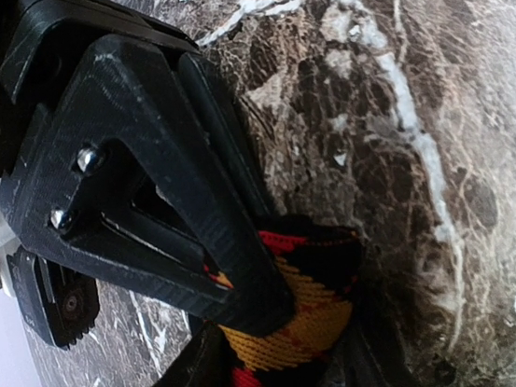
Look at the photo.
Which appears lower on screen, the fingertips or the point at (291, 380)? the point at (291, 380)
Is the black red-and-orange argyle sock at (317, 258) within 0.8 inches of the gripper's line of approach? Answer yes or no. no
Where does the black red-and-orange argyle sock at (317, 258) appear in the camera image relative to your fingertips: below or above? above
